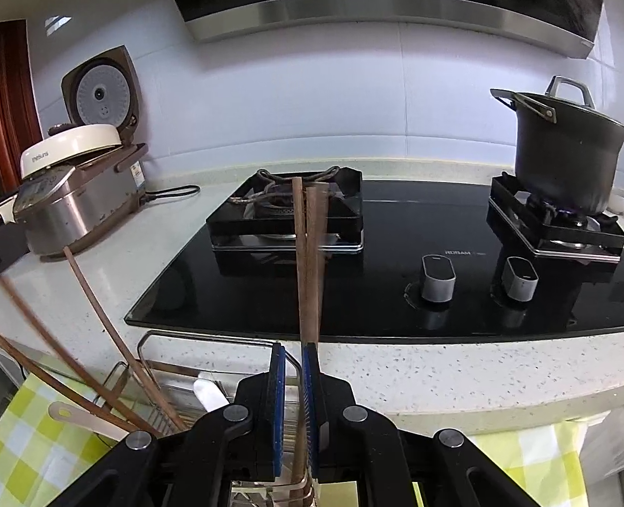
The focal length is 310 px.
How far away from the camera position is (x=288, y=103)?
653 millimetres

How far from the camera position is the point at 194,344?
10.89 inches

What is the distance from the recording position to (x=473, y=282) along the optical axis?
0.320 meters

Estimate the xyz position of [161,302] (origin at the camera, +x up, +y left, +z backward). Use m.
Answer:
(-0.056, 0.179, -0.333)

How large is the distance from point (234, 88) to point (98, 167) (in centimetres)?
35.7

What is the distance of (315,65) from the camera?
59.9 centimetres

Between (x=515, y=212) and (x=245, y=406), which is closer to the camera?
(x=245, y=406)

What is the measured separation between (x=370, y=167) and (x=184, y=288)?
0.503 metres

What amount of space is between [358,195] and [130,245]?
0.411 m

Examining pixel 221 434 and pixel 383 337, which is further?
pixel 383 337

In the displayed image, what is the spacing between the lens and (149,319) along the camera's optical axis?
30.7 centimetres

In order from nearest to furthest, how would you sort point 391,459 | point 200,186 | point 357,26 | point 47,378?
1. point 391,459
2. point 47,378
3. point 357,26
4. point 200,186

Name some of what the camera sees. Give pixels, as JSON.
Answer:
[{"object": "chopstick", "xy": [299, 443]}, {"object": "yellow checked cloth", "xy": [23, 438]}]

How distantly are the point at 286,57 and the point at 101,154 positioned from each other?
45.9 centimetres

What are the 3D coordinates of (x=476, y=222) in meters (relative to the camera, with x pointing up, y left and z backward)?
(0.054, -0.268, -0.451)

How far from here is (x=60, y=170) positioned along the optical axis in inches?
16.90

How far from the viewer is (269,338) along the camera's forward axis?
0.908 feet

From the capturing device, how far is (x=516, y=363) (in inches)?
8.72
